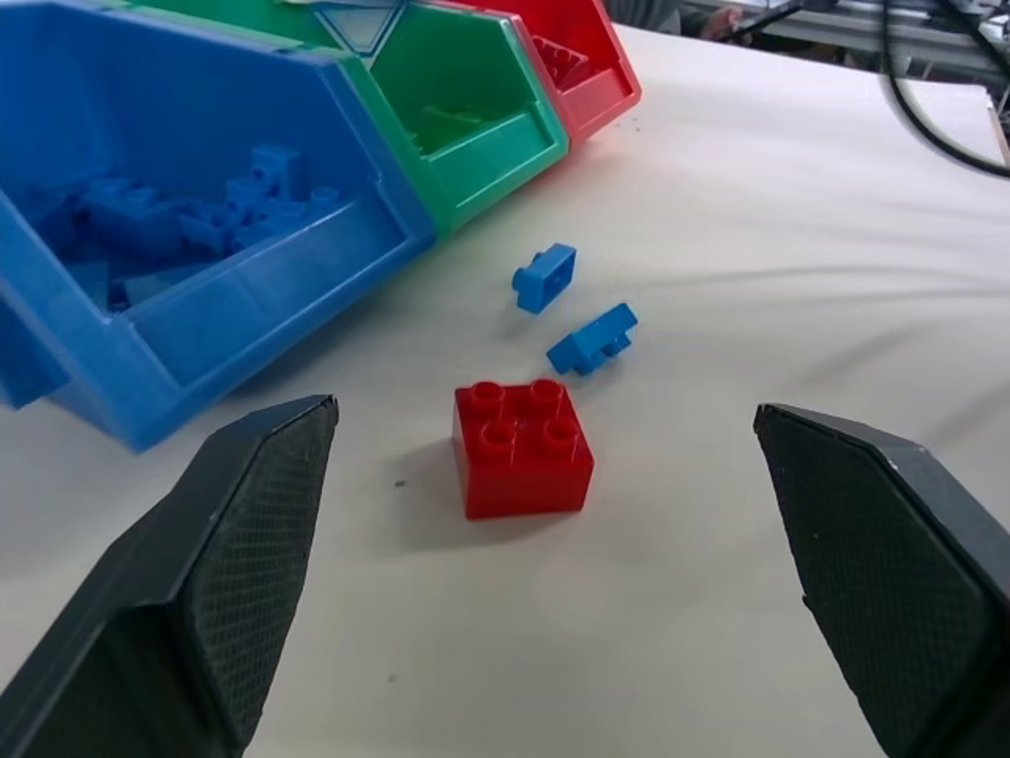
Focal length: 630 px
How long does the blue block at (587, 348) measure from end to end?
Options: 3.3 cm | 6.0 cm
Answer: 3.3 cm
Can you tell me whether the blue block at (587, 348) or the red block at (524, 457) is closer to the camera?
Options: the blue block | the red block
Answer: the red block
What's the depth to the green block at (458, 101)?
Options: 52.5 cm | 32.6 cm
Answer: 32.6 cm
